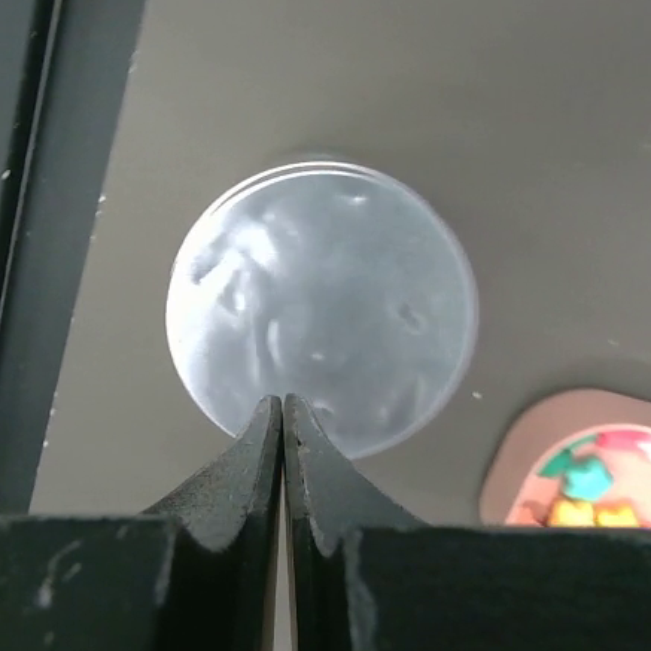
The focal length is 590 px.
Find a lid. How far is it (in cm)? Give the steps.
Position in the image: (321, 322)
Edge pixels: (172, 276), (476, 336)
Size in pixels = √((476 - 172)² + (336 - 276)²) = 310 px
True size ≈ 8.8 cm
Distance from the camera = focal length · true size / size in pixels = 590 · 8.8 / 310 = 16.7 cm
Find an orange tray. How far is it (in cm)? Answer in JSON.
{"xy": [532, 447], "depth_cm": 25.4}
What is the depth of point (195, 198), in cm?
25.2
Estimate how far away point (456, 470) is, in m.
0.294
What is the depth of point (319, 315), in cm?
16.3
